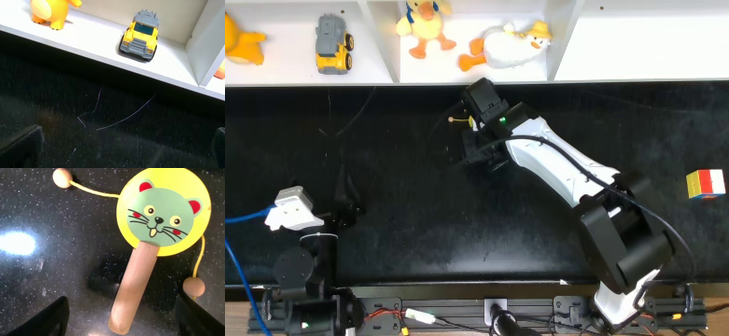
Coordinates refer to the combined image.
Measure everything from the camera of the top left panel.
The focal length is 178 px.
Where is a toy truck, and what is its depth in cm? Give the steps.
Position in the image: (140, 36)
Edges: (127, 28), (157, 39)
Size in the image = √((157 − 127)² + (39 − 28)²) = 32 px
Actual size ≈ 5.4 cm
Distance from the camera = focal length × actual size ÷ size in the image = 178 × 5.4 ÷ 32 = 30.0 cm
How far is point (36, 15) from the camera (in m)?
0.33
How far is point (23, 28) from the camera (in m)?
0.31
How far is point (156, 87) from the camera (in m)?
0.43
